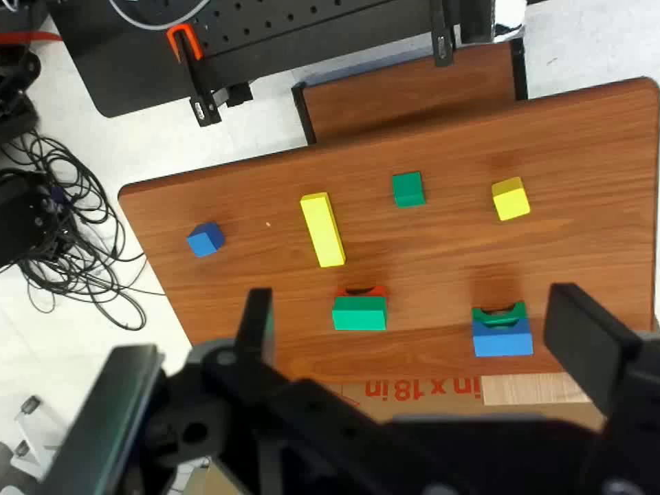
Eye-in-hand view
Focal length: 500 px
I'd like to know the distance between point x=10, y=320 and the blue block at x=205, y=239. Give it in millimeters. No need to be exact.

2113 millimeters

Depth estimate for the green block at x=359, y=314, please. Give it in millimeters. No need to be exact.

597 millimeters

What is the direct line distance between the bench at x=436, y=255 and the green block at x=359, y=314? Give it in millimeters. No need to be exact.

115 millimeters

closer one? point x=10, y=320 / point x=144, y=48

point x=144, y=48

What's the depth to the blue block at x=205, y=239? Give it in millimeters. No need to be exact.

610 millimeters

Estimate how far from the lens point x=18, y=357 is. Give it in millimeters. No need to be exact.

2394 millimeters

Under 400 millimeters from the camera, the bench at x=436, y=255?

nope

